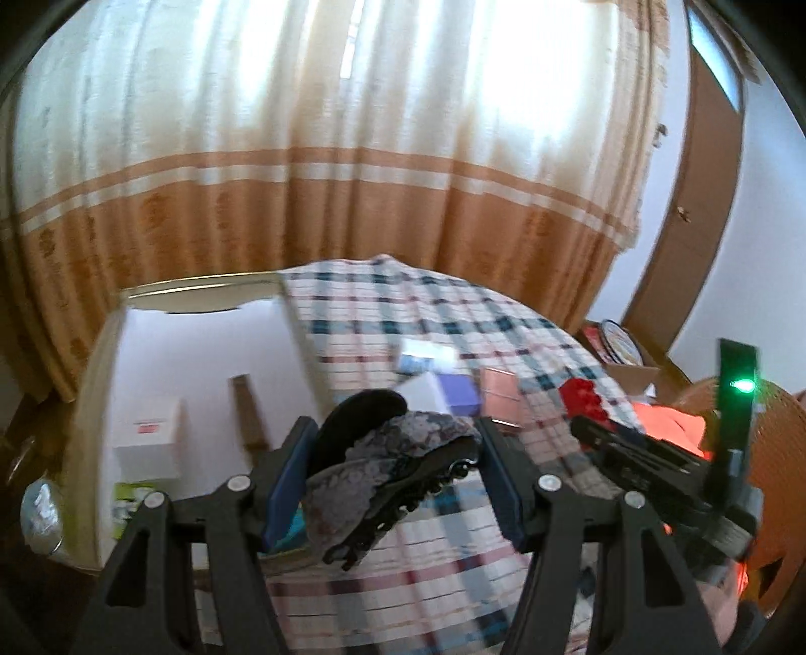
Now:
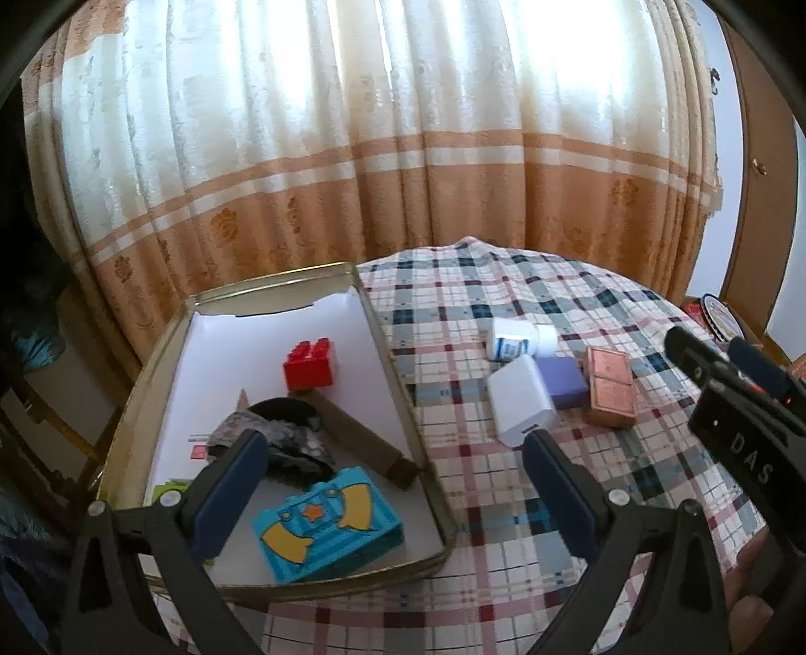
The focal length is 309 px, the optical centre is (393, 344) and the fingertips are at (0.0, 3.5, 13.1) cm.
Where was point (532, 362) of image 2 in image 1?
[434, 377]
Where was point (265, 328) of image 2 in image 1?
[193, 327]
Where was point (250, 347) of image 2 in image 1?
[179, 345]
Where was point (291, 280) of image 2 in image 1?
[221, 283]
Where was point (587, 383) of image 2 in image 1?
[480, 397]
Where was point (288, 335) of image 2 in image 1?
[214, 336]
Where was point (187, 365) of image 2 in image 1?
[123, 359]
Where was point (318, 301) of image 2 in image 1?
[244, 305]
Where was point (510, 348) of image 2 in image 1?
[414, 364]
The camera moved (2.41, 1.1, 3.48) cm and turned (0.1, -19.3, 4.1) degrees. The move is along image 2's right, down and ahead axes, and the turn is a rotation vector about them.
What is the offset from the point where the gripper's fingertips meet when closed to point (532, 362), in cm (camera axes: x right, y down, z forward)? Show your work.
Match in image 1: (434, 377)
Lens distortion: too large to triangulate
Estimated depth ~ 19.7 cm
Right of the camera ~ 9.6 cm
Down from the camera ~ 1.2 cm
From the fingertips = (right, down, depth) - fingertips = (9.6, 1.2, 19.7) - (0.0, 3.5, 13.1) = (9.6, -2.3, 6.6) cm
Would closing now pinch that exact spot? no
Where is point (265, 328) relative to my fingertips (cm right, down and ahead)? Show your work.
Match in image 1: (193, 327)
Lens distortion: too large to triangulate
Estimated depth ~ 29.8 cm
Right of the camera ~ -13.2 cm
Down from the camera ~ -1.6 cm
From the fingertips = (right, down, depth) - fingertips = (-13.2, -1.6, 29.8) - (0.0, 3.5, 13.1) = (-13.2, -5.1, 16.7) cm
Would closing now pinch that exact spot? no
